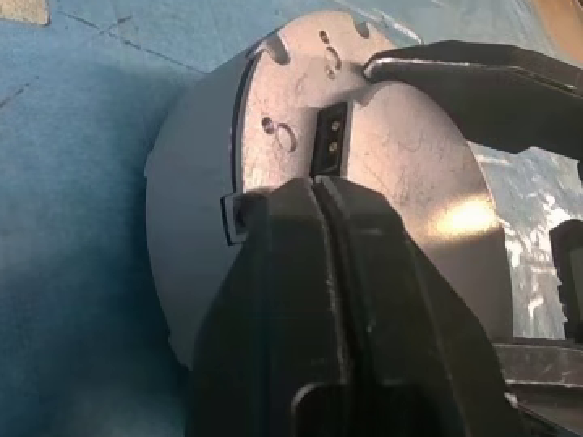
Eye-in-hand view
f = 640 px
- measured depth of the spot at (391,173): 4.9 inches
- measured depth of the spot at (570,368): 4.4 inches
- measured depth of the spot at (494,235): 5.6 inches
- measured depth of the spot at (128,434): 4.3 inches
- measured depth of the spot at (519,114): 5.8 inches
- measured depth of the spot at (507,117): 5.8 inches
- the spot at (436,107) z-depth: 5.6 inches
